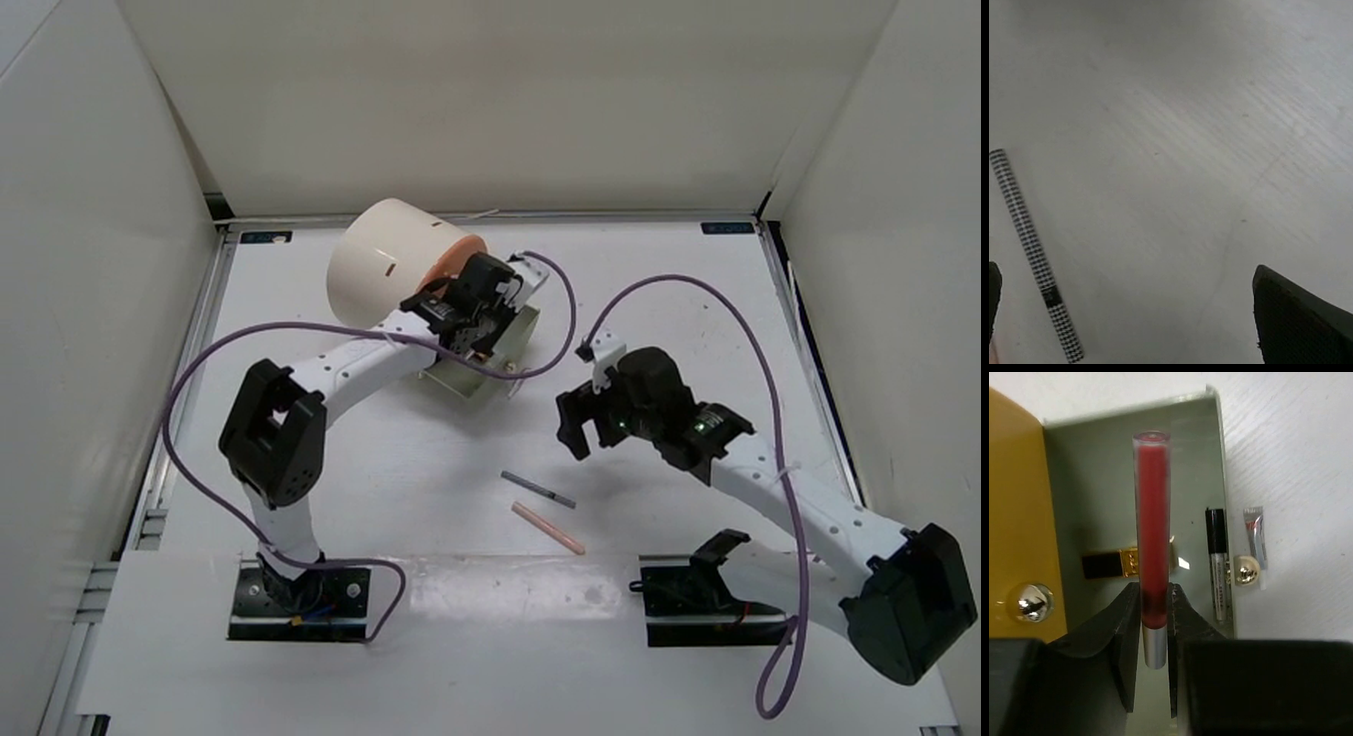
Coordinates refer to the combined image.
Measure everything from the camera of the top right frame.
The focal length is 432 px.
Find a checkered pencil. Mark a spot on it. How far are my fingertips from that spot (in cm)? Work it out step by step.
Where the fingertips would meet: pixel (1124, 273), depth ≈ 14.9 cm
Checkered pencil: pixel (1035, 255), depth ≈ 24.9 cm
Ahead = object depth - fingertip depth = 24.9 - 14.9 = 10.0 cm
Right of the fingertips ≈ -5.6 cm
Down from the fingertips ≈ 0.1 cm
Distance = sqrt(ahead^2 + right^2 + down^2) = sqrt(10.0^2 + (-5.6)^2 + 0.1^2) = 11.5 cm
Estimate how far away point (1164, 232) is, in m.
0.241
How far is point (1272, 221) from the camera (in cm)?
23.4
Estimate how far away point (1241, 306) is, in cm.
23.9
